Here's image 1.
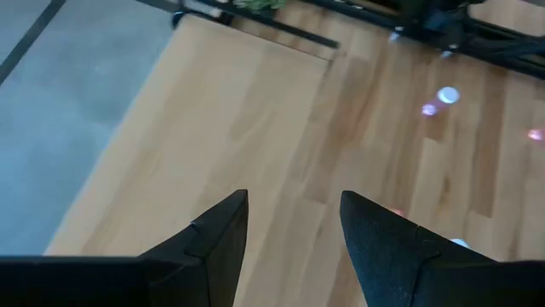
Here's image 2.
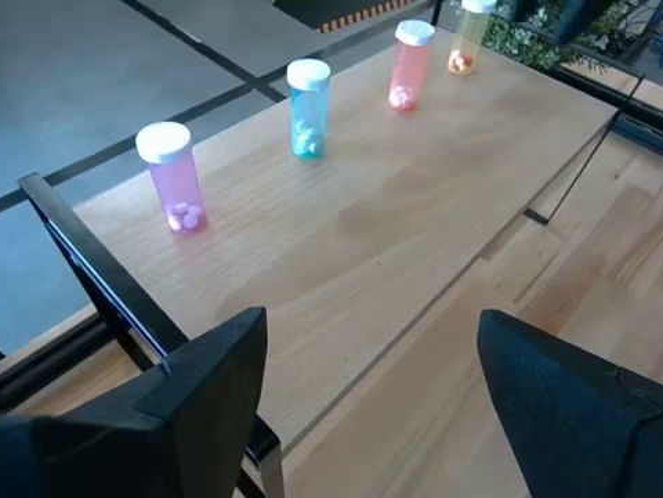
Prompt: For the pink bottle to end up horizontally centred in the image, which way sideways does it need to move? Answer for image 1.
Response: Left

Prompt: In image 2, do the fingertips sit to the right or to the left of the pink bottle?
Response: Right

